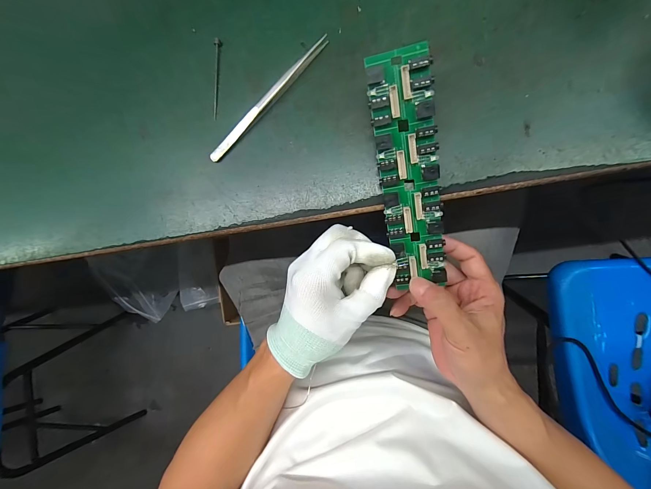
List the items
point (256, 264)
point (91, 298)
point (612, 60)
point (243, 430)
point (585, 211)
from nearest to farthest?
1. point (612, 60)
2. point (243, 430)
3. point (256, 264)
4. point (585, 211)
5. point (91, 298)

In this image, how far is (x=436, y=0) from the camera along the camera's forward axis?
0.738 ft

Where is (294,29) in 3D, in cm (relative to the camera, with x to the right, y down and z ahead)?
(-2.6, -18.1, 24.5)

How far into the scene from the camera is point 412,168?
0.222m

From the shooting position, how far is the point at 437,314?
22.8 cm

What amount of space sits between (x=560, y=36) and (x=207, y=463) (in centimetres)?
46.5

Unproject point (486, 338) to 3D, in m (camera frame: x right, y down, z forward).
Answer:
(0.124, 0.072, 0.224)

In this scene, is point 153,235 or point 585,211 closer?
point 153,235

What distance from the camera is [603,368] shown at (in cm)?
47.8

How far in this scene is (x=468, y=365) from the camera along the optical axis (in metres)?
0.225

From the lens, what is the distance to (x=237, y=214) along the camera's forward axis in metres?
0.254

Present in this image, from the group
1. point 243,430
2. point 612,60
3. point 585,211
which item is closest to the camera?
point 612,60

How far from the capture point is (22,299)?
3.527 ft

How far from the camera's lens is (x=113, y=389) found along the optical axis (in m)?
1.165

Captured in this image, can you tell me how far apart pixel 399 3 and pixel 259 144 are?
0.515 feet

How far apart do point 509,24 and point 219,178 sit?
0.842 ft

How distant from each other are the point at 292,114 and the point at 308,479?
314mm

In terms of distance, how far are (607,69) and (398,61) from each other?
0.151 meters

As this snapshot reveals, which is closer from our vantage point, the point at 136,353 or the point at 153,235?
the point at 153,235

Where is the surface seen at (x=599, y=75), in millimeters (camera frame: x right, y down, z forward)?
(196, -121, 208)

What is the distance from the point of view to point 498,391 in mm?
230

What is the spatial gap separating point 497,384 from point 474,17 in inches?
11.22

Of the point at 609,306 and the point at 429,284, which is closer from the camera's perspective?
the point at 429,284
